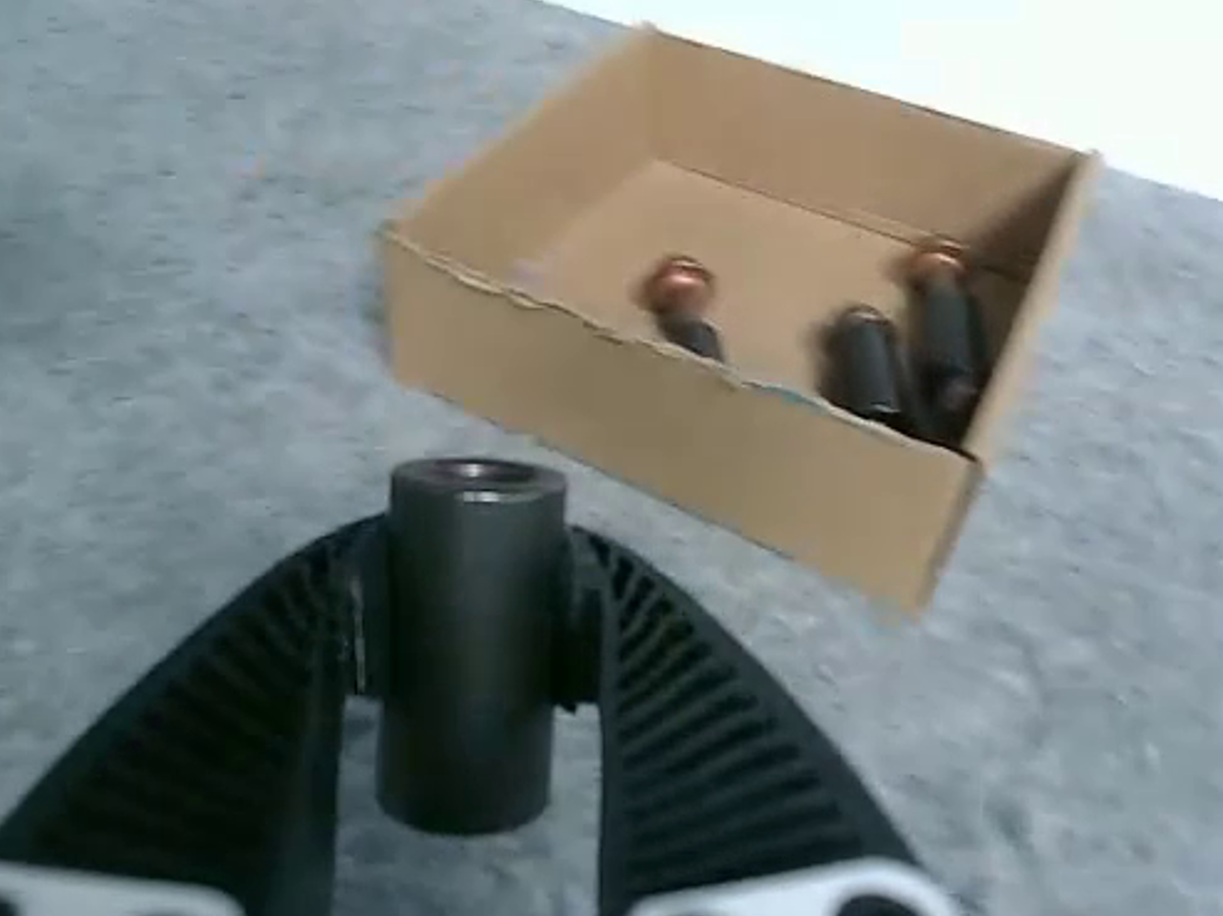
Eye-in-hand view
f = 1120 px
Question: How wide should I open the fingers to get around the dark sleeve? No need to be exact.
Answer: 2cm.

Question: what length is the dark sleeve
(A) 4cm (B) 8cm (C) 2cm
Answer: (A) 4cm

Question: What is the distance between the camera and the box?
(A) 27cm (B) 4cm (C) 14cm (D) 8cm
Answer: (A) 27cm

